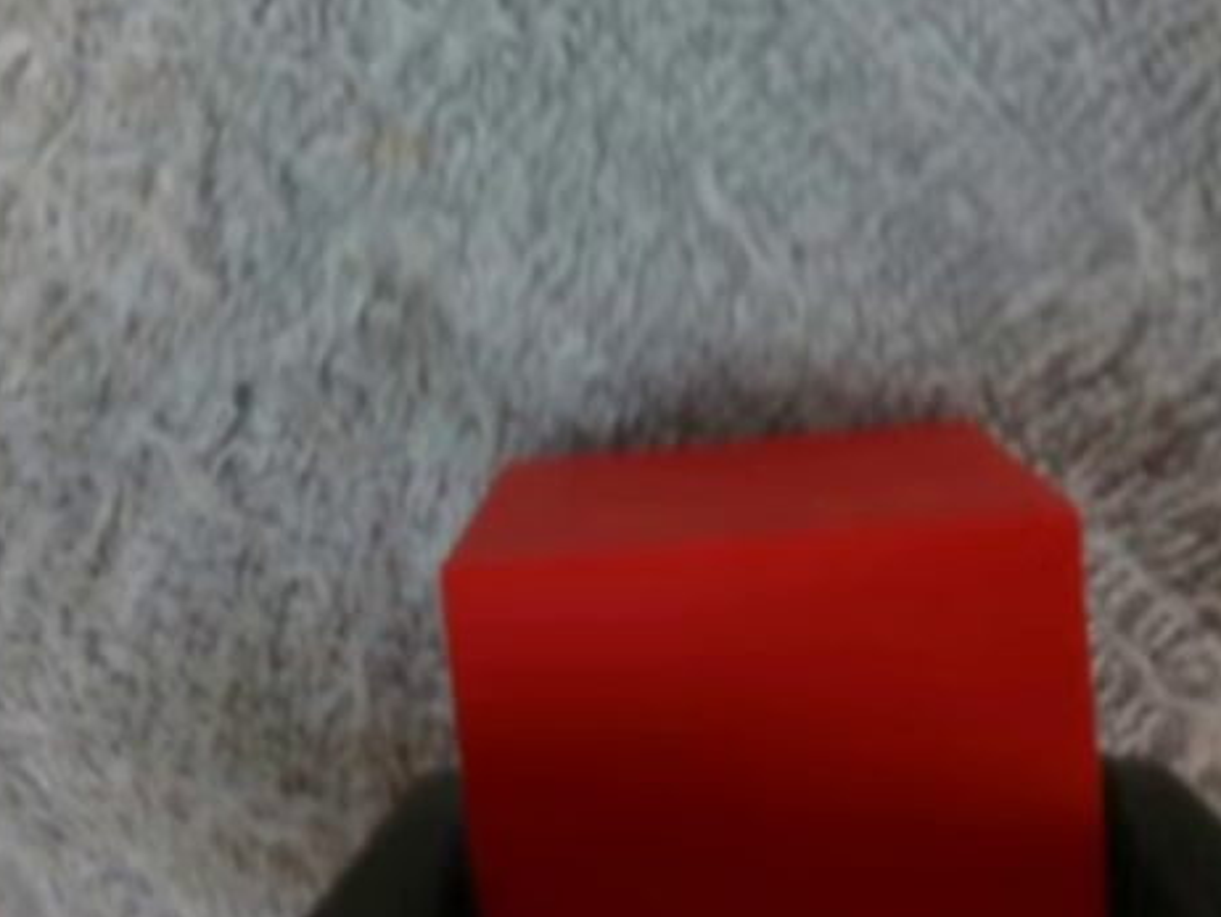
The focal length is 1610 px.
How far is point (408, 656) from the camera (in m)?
0.16
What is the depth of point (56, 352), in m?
0.15
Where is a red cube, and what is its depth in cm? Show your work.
Location: (775, 706)
Opposite edges: (461, 750), (1093, 703)
Apparent span = sqrt((1093 - 461)^2 + (750 - 703)^2) = 634 px
Real span: about 3.8 cm
Depth = focal length * real span / apparent span = 1610 * 3.8 / 634 = 9.6 cm
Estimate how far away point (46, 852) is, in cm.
16.5
